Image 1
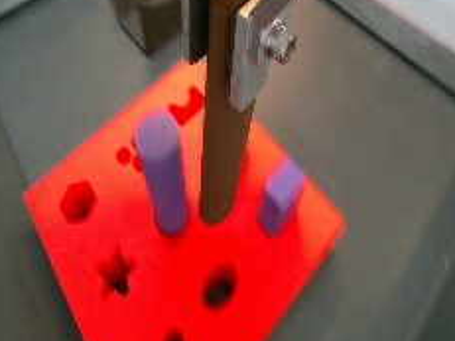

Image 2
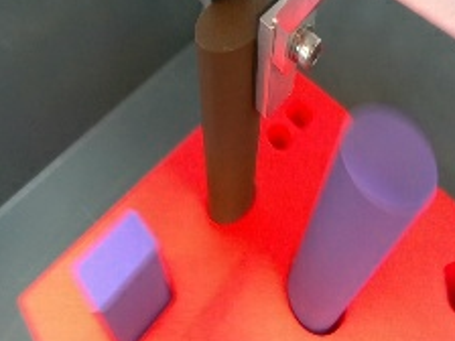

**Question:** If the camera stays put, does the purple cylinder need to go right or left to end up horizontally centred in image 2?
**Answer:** left

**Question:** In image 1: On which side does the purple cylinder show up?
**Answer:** left

